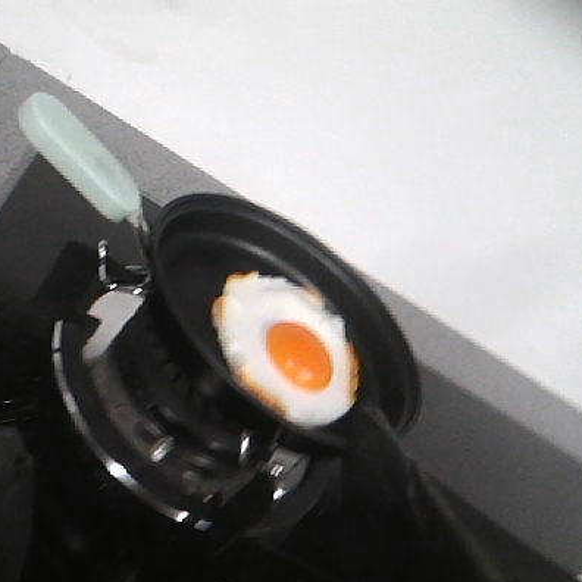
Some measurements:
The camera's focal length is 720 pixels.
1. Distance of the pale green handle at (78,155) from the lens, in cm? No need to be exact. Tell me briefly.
The z-distance from the camera to the pale green handle at (78,155) is 31 centimetres.
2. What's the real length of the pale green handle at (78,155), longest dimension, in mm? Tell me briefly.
The estimate for the length of the pale green handle at (78,155) is 67 millimetres.
